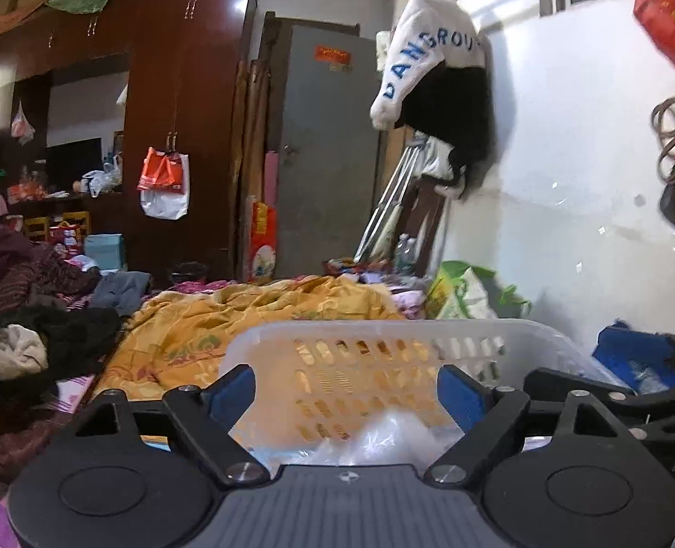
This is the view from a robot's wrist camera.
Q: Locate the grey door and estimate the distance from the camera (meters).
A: (x=326, y=148), 2.47 metres
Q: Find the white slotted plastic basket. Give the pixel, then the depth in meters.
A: (x=392, y=338), 0.27 metres
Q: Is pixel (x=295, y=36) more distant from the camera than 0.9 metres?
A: Yes
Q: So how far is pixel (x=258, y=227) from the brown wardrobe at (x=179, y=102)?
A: 1.07 metres
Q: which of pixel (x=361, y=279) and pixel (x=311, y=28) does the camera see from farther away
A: Pixel (x=311, y=28)
